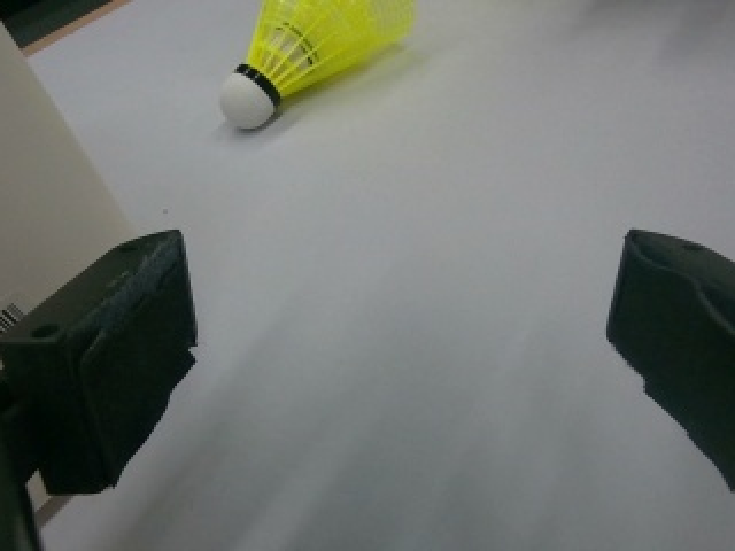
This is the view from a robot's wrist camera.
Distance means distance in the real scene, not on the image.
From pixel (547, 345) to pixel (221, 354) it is 10.1 cm.
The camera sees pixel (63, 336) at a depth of 6.5 cm.
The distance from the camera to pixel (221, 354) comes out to 16.0 cm.
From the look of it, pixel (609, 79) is 23.5 cm from the camera.
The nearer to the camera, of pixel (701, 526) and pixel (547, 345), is pixel (701, 526).
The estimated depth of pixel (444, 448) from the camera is 12.8 cm.
